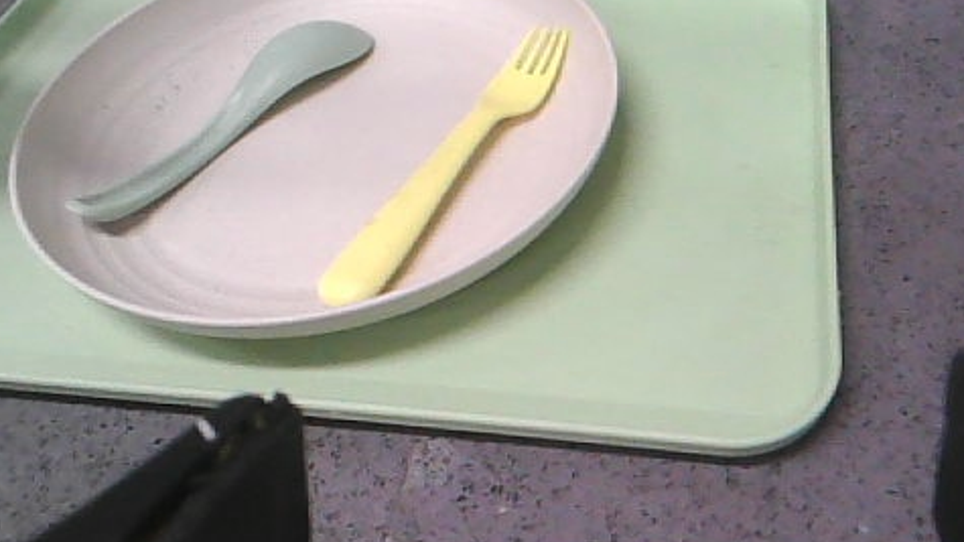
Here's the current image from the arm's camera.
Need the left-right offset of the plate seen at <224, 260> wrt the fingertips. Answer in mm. left by 139 mm
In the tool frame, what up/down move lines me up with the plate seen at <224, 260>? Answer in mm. down by 82 mm
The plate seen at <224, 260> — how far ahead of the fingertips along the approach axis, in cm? roughly 23.2 cm
